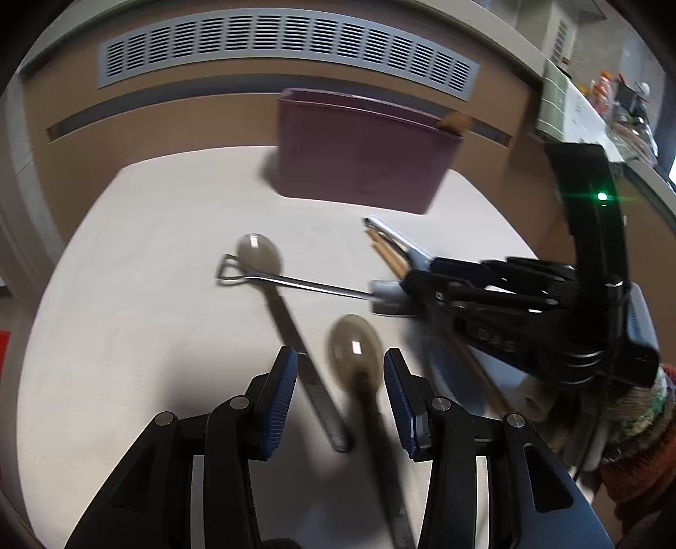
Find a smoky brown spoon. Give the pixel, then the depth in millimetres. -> (355,346), 151 millimeters
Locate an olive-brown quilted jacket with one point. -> I can't see the olive-brown quilted jacket here.
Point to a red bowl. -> There isn't a red bowl in this view.
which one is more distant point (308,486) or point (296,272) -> point (296,272)
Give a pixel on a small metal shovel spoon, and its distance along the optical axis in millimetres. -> (295,283), 185 millimeters
